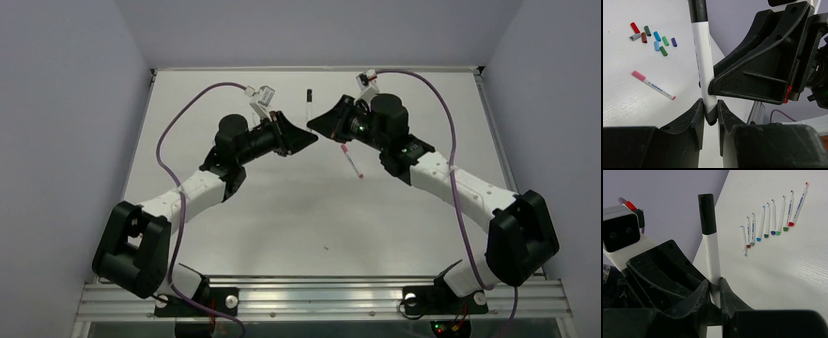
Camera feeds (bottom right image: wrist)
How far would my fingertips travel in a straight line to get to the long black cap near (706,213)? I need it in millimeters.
65

